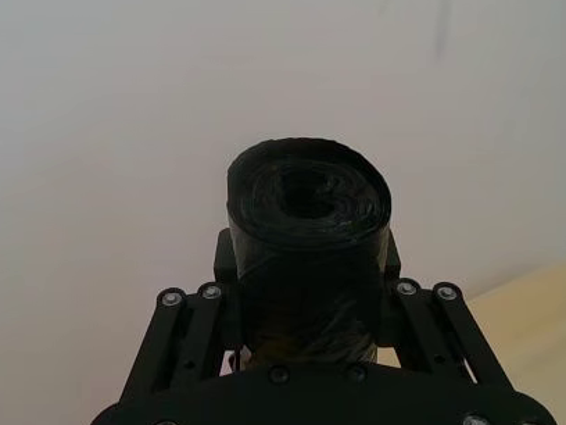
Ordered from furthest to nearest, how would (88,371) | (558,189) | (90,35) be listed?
(558,189)
(88,371)
(90,35)

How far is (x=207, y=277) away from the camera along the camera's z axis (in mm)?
411

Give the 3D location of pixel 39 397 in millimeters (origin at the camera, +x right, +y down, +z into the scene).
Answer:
(-157, 119, 360)

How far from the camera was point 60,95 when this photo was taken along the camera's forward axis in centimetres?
32.0

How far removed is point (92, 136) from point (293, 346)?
0.238 m

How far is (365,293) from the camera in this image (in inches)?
5.78

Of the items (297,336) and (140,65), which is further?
(140,65)

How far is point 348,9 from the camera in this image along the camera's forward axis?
39.8 centimetres

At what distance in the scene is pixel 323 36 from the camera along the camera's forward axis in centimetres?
39.5

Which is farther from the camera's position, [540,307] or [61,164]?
[540,307]

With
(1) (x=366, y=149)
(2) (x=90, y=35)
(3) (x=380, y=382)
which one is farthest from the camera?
(1) (x=366, y=149)

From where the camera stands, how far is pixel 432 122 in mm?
475

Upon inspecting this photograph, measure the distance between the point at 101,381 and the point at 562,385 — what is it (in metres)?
0.438

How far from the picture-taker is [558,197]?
1.994 feet

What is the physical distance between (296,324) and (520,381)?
19.29 inches

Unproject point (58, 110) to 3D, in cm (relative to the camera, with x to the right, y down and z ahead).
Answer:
(-13.3, -6.1, 32.2)

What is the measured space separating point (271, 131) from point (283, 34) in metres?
0.070

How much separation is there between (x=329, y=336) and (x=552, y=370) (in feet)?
1.696

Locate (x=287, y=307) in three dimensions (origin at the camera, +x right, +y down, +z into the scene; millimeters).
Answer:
(1, 25, 145)

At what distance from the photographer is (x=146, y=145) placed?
0.357 meters

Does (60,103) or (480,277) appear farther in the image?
(480,277)

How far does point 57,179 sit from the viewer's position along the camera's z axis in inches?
13.12

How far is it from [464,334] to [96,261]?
0.274 m
